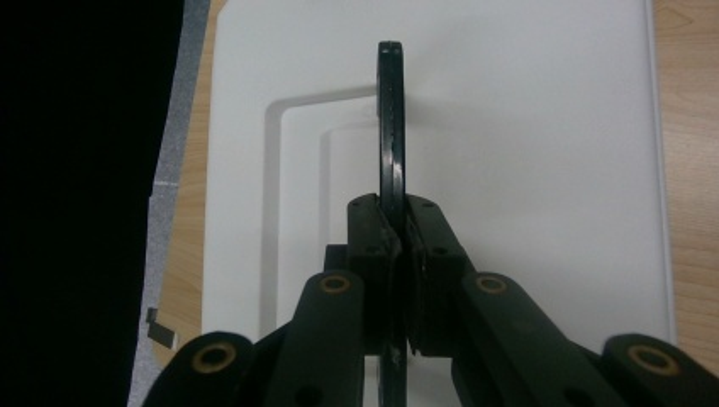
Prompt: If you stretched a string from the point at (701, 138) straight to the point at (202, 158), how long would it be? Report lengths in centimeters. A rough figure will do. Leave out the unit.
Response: 46

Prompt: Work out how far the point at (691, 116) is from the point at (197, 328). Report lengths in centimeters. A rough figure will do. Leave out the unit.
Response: 49

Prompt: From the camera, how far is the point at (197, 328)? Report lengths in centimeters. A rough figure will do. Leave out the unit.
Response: 42

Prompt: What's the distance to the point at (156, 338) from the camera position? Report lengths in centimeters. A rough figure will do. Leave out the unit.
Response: 45

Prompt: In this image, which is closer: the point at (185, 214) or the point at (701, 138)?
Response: point at (701, 138)

